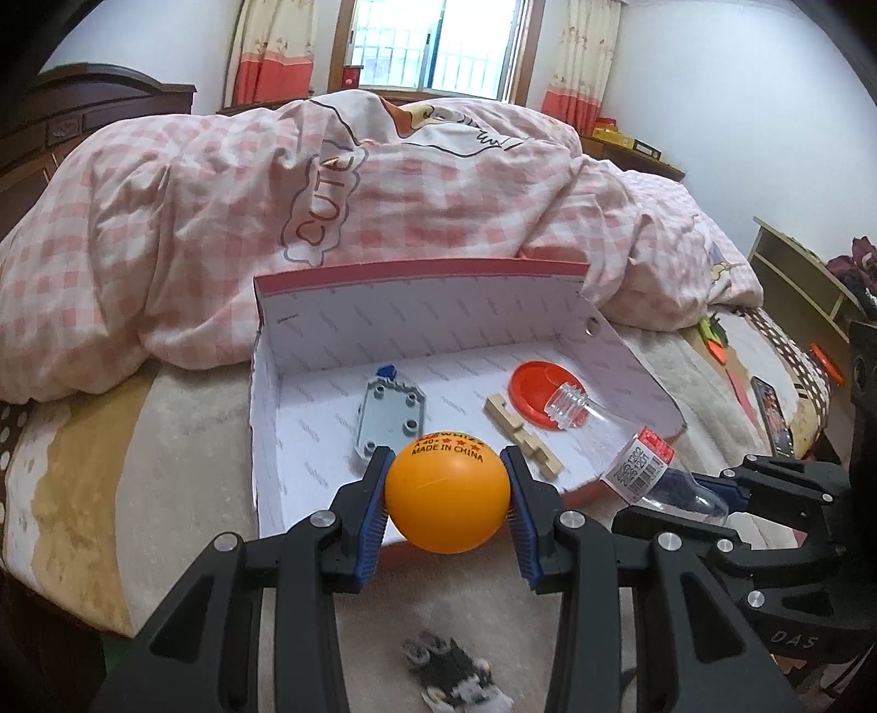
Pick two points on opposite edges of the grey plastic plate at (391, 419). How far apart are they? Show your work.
Physical span ~ 4.3 cm
Edge pixels: (359, 416), (422, 424)
Span in pixels = sqrt((422 - 359)**2 + (424 - 416)**2) = 64 px
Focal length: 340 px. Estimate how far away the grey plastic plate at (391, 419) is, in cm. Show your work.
Depth = focal length * physical span / span in pixels = 340 * 4.3 / 64 = 22.8 cm
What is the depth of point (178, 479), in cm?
16.7
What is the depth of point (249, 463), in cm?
19.1
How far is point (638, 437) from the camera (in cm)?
11.6
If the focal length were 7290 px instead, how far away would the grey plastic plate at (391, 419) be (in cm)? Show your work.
Depth = focal length * physical span / span in pixels = 7290 * 4.3 / 64 = 489.8 cm
